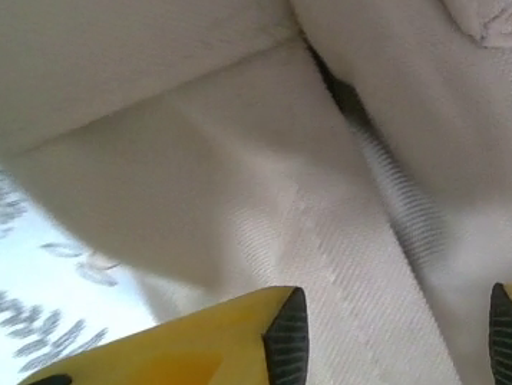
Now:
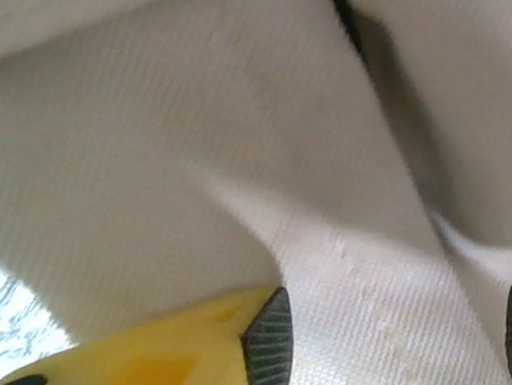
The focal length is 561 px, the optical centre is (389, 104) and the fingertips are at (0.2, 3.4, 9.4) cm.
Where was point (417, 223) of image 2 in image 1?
[387, 241]
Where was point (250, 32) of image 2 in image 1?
[260, 97]
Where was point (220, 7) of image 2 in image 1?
[239, 80]
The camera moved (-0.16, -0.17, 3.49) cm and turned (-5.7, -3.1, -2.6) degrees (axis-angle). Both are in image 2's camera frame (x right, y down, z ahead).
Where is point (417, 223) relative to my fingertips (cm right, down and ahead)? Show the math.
Match in image 1: (387, 241)
Lens distortion: small
With the camera's turn undone = (387, 241) rotated by (5.7, 3.1, 2.6) degrees = (412, 184)
Shift in y = 184 − 223 = -39 px
Pixels from centre = 184 − 104 = 80 px
Depth = (focal length × move down − pixels from centre × move ahead) / shift = (561 × (-0.17) − 80 × 3.49) / (-39) = (-95.37 − 279.2) / (-39) = -374.57 / (-39) = 9.6 cm
Right of the camera = (x − centre x) × depth / focal length = (417 − 389) × 9.6 / 561 = 0.5 cm
Down from the camera = (y − centre y) × depth / focal length = (223 − 104) × 9.6 / 561 = 2.0 cm
From the fingertips = (right, down, depth) − fingertips = (0.5, 2.0, 9.6) − (0.2, 3.4, 9.4) = (0.3, -1.4, 0.2) cm
If I closed now, would that point be between the fingertips? maybe
